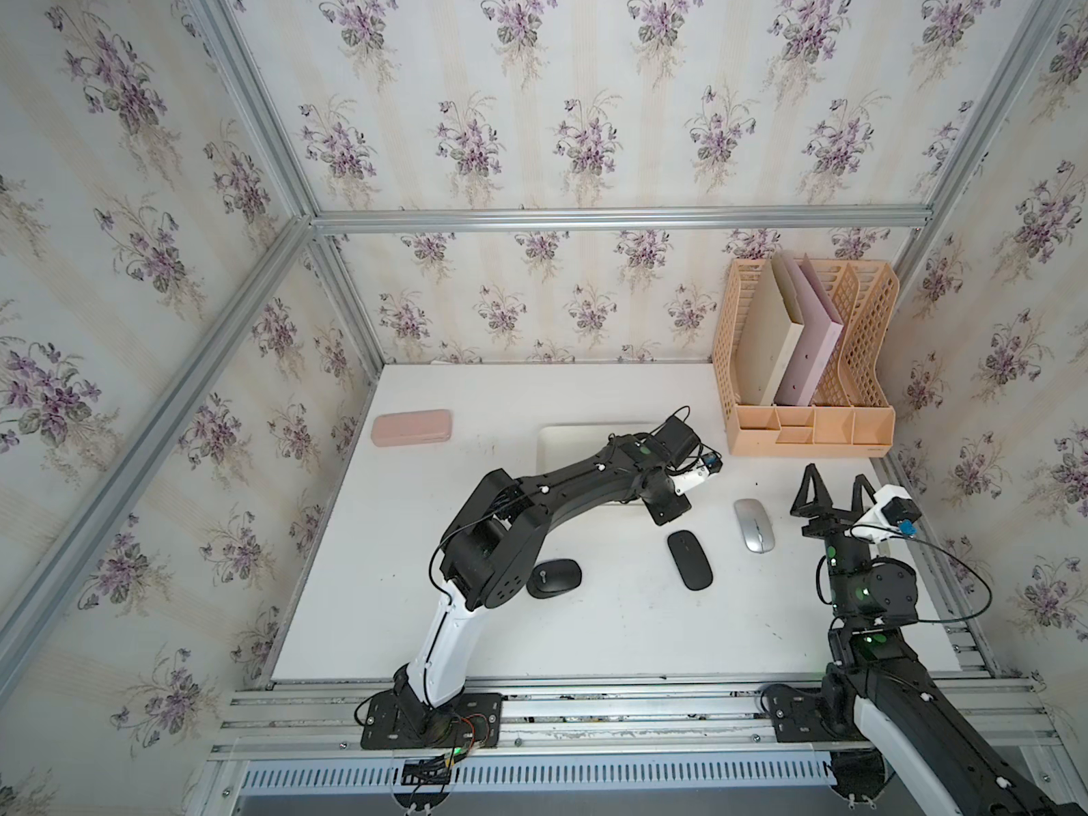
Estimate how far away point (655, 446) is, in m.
0.747
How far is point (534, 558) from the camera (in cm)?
52.9
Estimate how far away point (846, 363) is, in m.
1.213
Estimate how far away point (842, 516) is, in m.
0.683
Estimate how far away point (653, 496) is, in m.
0.784
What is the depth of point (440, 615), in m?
0.584
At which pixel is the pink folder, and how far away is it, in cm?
(822, 325), 89.6 cm
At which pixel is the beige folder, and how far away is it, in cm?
(770, 321), 102.5 cm
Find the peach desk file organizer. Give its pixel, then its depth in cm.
(850, 413), 102.4 cm
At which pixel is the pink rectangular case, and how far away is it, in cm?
(435, 427), 109.0 cm
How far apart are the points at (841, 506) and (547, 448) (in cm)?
59.3
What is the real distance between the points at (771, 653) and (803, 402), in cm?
48.3
